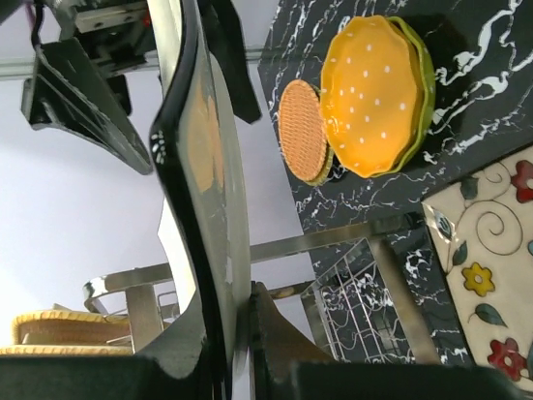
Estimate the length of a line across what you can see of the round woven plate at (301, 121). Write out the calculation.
Real span ≈ 18.3 cm
Opposite edges: (292, 81), (311, 182)
Apparent span = sqrt((311 - 292)^2 + (182 - 81)^2) = 103 px
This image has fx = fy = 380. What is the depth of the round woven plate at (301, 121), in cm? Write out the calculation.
Distance from the camera = focal length * real span / apparent span = 380 * 18.3 / 103 = 67.5 cm
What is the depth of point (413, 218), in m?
0.489
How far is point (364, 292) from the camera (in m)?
0.637
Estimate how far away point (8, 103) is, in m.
0.785
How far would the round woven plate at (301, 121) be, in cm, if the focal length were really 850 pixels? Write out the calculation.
Distance from the camera = focal length * real span / apparent span = 850 * 18.3 / 103 = 151.0 cm
